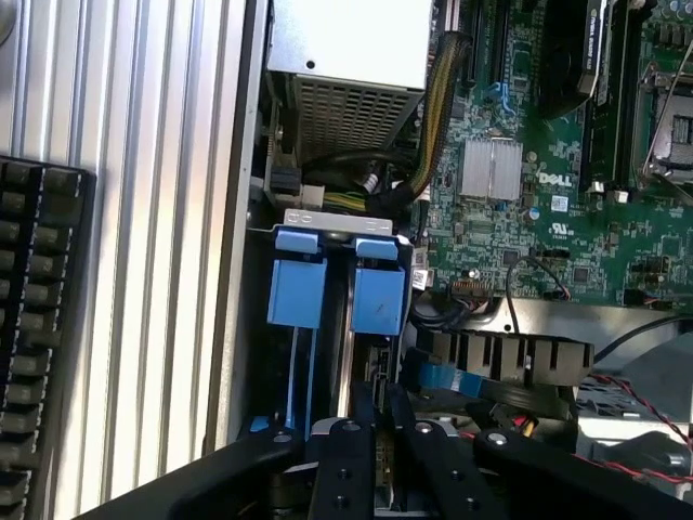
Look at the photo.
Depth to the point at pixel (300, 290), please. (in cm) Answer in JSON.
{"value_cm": 17.3}

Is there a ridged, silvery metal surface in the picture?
Yes, there is a ridged, silvery metal surface on the left side.

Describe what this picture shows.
A black gripper reaches into an open computer case with a green circuit board, cables and blue plastic parts, beside a ridged metal surface with a black slotted object on the left.

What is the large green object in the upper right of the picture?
A computer motherboard

